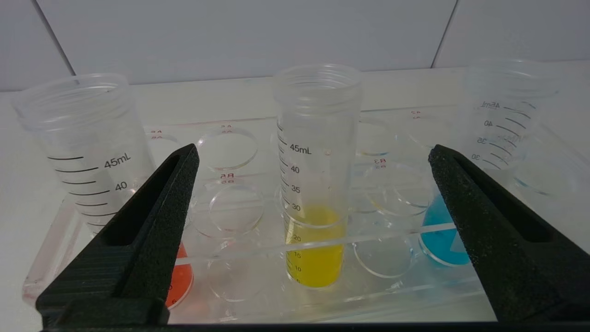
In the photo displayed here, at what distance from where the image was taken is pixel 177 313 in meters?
0.163

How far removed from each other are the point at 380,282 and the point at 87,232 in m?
0.199

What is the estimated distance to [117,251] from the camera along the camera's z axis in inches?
2.81

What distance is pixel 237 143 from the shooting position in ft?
0.874

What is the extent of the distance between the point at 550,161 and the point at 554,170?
0.46 inches

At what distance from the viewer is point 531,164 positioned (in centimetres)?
25.8

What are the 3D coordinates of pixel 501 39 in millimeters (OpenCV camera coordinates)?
(249, -147, 350)

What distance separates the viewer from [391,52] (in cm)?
34.3

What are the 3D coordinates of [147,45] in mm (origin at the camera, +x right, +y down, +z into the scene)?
(-146, -119, 297)

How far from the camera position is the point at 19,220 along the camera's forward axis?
206 millimetres

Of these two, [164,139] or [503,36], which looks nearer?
[164,139]

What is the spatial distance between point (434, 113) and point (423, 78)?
0.217 feet

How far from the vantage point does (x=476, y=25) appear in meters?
0.332

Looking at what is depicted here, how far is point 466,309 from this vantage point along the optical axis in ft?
0.575

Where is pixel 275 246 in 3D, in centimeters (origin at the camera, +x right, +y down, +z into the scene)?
(-1.1, 5.3, 19.1)

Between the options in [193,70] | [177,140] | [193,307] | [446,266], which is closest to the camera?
[193,307]

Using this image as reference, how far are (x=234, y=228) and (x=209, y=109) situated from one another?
0.146m

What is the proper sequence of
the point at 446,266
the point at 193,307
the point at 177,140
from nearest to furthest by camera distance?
the point at 193,307 → the point at 446,266 → the point at 177,140

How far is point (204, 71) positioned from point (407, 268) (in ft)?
0.905

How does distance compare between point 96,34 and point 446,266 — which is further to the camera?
point 96,34

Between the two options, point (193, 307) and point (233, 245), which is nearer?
point (193, 307)

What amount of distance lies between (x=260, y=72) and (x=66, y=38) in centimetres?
18.9

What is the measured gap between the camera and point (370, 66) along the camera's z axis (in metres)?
0.351
